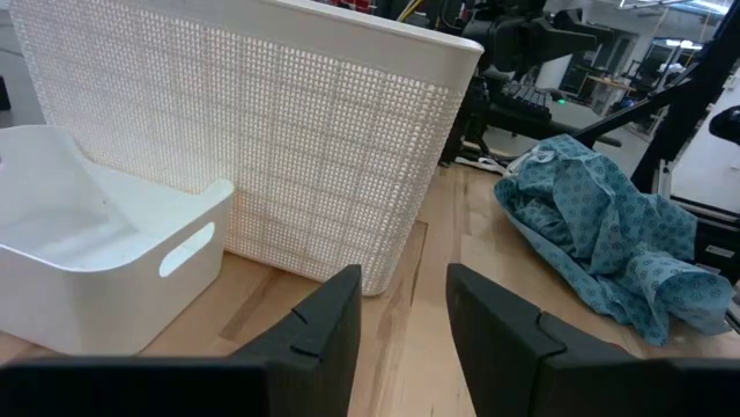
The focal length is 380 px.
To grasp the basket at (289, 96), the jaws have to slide left.
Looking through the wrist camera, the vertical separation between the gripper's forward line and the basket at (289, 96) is 1.7 inches up.
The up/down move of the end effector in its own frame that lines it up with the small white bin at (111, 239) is 3.2 inches down.
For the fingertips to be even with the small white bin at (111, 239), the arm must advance 8.1 inches.
